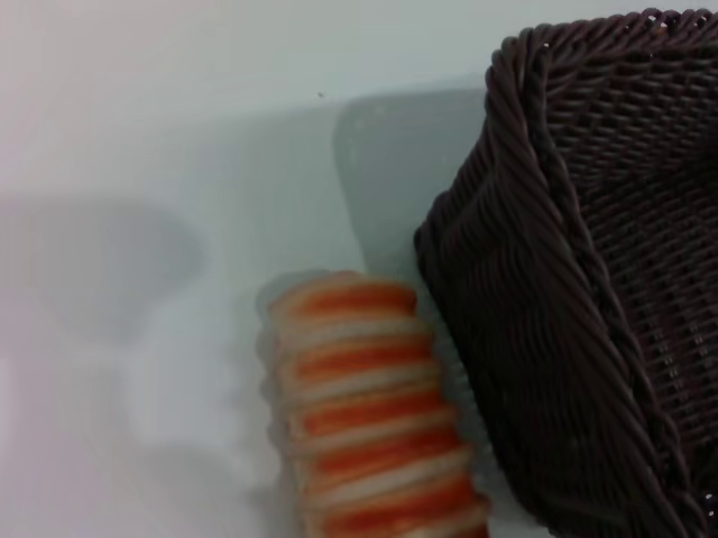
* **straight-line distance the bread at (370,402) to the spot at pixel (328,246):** 2.7 inches
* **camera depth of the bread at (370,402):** 8.4 inches
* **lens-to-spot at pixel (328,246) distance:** 10.1 inches
